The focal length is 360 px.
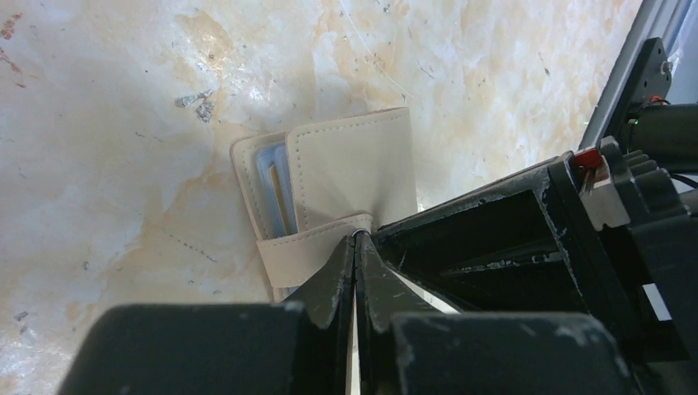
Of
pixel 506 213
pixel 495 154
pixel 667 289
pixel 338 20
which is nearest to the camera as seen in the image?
pixel 667 289

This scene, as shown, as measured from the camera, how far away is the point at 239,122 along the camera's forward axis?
143mm

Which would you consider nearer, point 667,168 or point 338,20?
point 338,20

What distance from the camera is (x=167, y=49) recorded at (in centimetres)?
12.5

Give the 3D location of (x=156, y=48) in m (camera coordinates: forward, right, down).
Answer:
(0.123, -0.069, -0.052)

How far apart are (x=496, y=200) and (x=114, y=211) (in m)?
0.128

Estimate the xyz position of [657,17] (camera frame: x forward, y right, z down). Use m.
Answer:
(0.354, 0.304, -0.181)

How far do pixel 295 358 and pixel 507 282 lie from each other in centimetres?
10.1

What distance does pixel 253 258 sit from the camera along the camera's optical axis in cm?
15.5

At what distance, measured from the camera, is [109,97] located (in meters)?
0.117

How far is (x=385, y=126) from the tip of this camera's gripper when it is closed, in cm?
5.9

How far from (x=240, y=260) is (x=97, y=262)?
5.1cm

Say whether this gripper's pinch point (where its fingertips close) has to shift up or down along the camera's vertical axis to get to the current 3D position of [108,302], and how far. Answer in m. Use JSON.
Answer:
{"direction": "down", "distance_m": 0.018}

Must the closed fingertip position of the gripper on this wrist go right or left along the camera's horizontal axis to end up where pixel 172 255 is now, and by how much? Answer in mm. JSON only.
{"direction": "left", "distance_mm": 70}

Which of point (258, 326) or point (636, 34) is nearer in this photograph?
point (258, 326)

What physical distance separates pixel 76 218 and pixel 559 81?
31.3cm

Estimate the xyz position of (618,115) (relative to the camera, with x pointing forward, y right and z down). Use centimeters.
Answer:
(32.8, 24.6, -7.6)

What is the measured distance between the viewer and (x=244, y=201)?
0.149m

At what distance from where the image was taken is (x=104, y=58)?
11.5cm

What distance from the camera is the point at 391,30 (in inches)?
6.99

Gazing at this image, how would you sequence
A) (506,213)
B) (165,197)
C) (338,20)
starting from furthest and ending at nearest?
1. (338,20)
2. (165,197)
3. (506,213)

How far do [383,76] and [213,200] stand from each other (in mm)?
102

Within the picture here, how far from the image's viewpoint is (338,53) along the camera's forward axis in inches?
6.42

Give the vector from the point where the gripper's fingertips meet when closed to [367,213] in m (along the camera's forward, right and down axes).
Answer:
(0.020, 0.006, -0.012)

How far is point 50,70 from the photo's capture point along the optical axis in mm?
108

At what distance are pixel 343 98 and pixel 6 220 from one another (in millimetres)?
130

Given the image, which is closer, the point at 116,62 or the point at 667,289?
the point at 667,289
